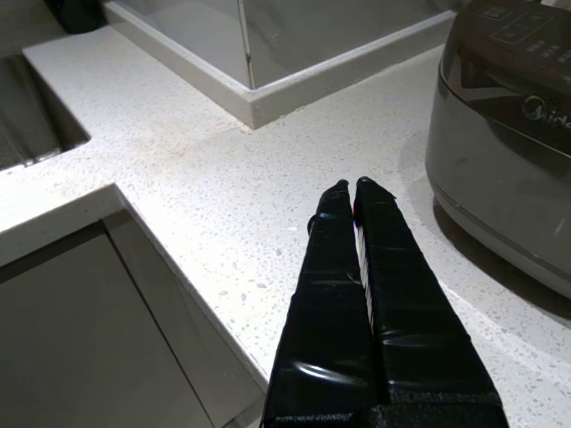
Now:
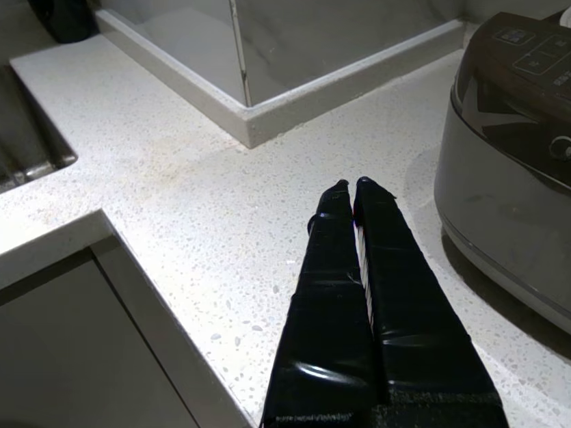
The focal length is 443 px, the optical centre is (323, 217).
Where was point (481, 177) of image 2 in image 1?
[465, 140]
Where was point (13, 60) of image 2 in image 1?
[25, 49]
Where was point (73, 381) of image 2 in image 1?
[85, 352]
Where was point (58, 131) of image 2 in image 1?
[71, 114]
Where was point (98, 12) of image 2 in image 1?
[107, 4]
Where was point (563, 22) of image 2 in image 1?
[544, 2]
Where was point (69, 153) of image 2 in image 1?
[82, 134]
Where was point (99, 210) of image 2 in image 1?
[112, 184]
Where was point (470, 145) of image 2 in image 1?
[455, 111]
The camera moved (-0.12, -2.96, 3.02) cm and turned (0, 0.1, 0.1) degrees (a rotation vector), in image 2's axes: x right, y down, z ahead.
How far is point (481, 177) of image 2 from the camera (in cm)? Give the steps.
In image 1: (465, 140)
Lens distortion: small
With the camera's turn undone = (465, 140) rotated by (0, -0.1, -0.1) degrees = (464, 140)
Parallax in y = 140 - 177 = -37 px
Pixels from centre = 140 - 217 = -77 px
Depth = (focal length * move down - pixels from centre * move ahead) / parallax = (443 * (-2.96) - (-77) * 3.02) / (-37) = (-1311.28 - (-232.54)) / (-37) = -1078.74 / (-37) = 29.2 cm
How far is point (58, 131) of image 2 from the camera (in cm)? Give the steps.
In image 1: (71, 114)
Lens distortion: small
With the camera's turn undone = (71, 114) rotated by (0, -0.1, -0.1) degrees = (70, 114)
Parallax in y = 114 - 131 = -17 px
Pixels from centre = 114 - 217 = -103 px
Depth = (focal length * move down - pixels from centre * move ahead) / parallax = (443 * (-2.96) - (-103) * 3.02) / (-17) = (-1311.28 - (-311.06)) / (-17) = -1000.22 / (-17) = 58.8 cm
